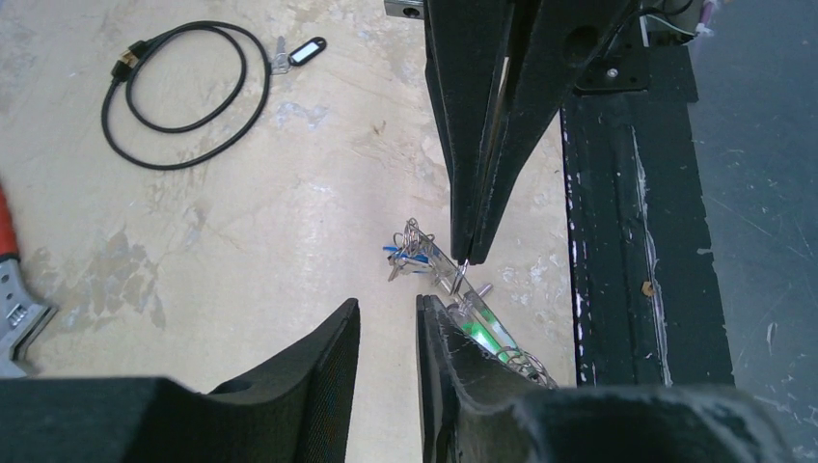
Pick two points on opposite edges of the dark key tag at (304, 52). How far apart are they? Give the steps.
Real size ≈ 4.6 cm
Opposite edges: (290, 63), (324, 39)
Size in the image = √((324 - 290)² + (63 - 39)²) = 42 px
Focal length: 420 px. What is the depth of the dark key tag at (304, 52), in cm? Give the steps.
Depth = focal length × real size / size in the image = 420 × 4.6 / 42 = 46.0 cm
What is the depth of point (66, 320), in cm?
38.9
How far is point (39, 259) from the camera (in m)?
0.413
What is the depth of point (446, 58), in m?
0.101
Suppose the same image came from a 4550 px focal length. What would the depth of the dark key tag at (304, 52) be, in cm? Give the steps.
Depth = focal length × real size / size in the image = 4550 × 4.6 / 42 = 498.3 cm
